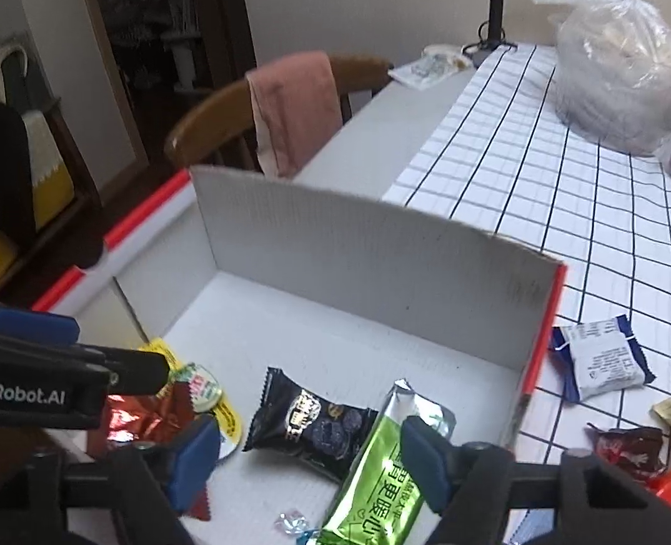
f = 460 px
- sensor-to-spot at pixel (203, 114) distance (millimetres): 653
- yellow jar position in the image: not visible
- white cardboard box (x, y): (360, 241)
- larger camera distance the spot at pixel (120, 59) or the spot at pixel (232, 295): spot at pixel (120, 59)
- can see the black snack packet: yes
- which nearer the checked tablecloth at pixel (603, 216) vs the spot at pixel (254, 27): checked tablecloth at pixel (603, 216)
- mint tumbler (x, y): no mint tumbler visible
- camera range to the blue-white packet at pixel (603, 360) (millimetres): 296
